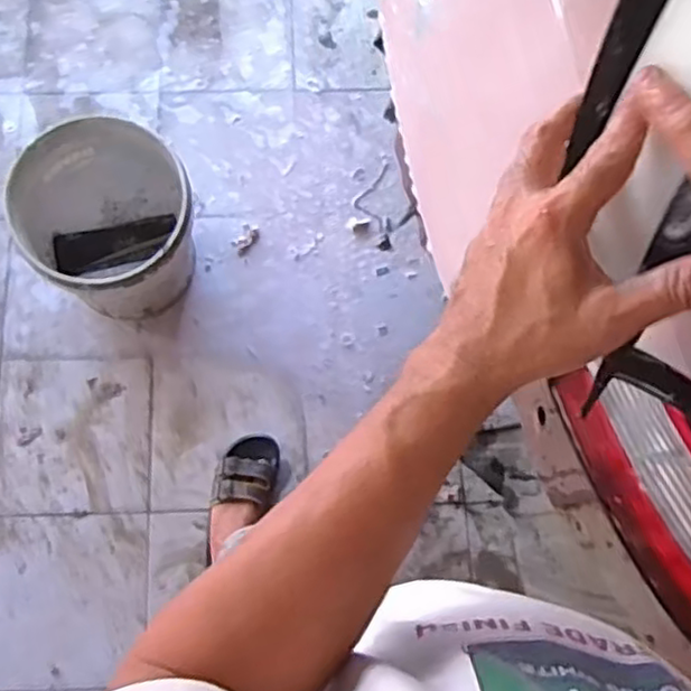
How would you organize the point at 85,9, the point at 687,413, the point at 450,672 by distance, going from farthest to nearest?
the point at 85,9 > the point at 687,413 > the point at 450,672

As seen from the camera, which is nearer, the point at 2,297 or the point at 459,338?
the point at 459,338

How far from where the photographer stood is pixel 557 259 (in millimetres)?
369

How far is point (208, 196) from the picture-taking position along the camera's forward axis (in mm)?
1544

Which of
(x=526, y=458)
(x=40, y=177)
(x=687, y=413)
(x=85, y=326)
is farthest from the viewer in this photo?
(x=85, y=326)

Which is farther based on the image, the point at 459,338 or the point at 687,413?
the point at 687,413

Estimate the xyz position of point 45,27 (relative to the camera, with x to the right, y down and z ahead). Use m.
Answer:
(-0.670, -0.710, 1.602)

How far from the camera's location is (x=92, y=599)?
1337 mm

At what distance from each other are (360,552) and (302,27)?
60.11 inches

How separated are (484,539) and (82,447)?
2.534ft

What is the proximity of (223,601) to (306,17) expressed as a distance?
61.88 inches

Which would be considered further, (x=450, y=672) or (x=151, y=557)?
(x=151, y=557)

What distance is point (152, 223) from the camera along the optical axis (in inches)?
52.90

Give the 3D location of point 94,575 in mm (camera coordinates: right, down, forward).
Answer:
(-453, 414, 1349)

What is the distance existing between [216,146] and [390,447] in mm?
1329

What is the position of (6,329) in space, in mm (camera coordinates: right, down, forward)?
(-679, -31, 1459)

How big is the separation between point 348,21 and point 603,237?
1.409 metres

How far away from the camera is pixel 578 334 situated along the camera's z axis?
0.367 m

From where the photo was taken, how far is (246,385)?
1456 mm

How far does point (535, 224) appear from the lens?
375 millimetres

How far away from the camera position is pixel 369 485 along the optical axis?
0.379 meters

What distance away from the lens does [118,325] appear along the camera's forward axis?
4.769ft

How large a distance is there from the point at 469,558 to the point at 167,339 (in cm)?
70.9
